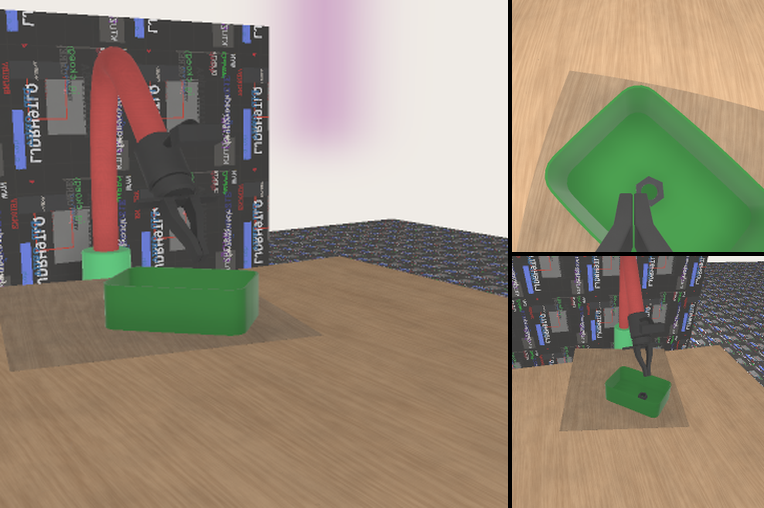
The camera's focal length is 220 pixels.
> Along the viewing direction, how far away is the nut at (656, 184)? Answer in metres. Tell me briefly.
The nut at (656, 184) sits 0.207 metres from the camera.
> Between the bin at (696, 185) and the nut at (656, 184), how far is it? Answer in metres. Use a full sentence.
Taking depth into account, the nut at (656, 184) and the bin at (696, 185) are 0.045 metres apart.
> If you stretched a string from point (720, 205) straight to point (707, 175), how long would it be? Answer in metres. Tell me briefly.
distance from point (720, 205) to point (707, 175) is roughly 0.035 metres
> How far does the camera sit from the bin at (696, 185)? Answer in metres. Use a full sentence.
In camera coordinates, the bin at (696, 185) has a depth of 0.220 metres.
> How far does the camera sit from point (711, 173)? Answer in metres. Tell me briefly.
The distance from the camera to point (711, 173) is 0.224 metres.
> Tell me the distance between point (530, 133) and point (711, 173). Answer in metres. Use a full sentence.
Measured in 3D, the distance from point (530, 133) to point (711, 173) is 0.208 metres.
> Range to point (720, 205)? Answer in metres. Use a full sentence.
The distance from the camera to point (720, 205) comes out to 0.212 metres.
